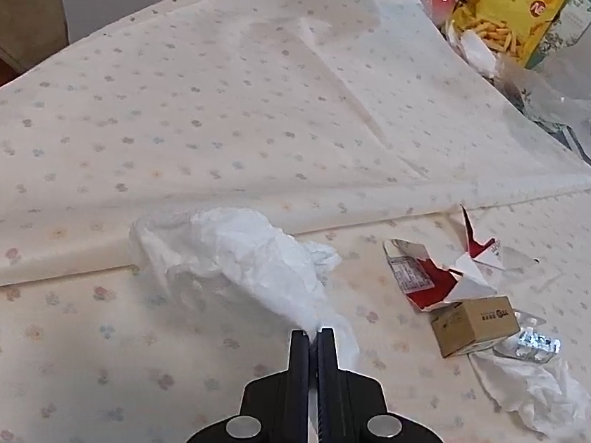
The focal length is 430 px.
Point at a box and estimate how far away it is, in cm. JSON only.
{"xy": [466, 327], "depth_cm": 23.4}
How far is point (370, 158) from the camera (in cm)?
35.6
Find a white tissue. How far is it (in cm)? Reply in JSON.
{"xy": [211, 260], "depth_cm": 14.0}
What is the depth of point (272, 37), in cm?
44.7
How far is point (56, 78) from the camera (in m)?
0.276
